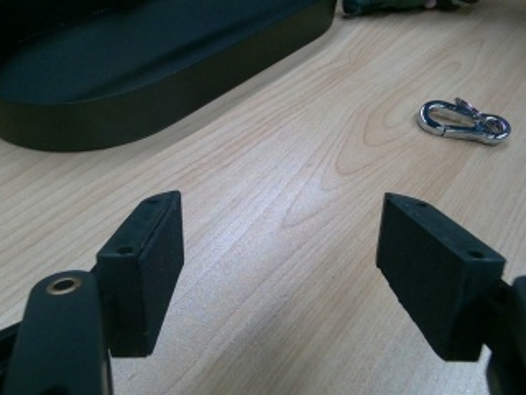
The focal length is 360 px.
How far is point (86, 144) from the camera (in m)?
0.19
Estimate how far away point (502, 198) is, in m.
0.17
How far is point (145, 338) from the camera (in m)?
0.07
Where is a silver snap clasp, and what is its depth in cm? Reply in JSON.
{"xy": [464, 120], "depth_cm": 20.5}
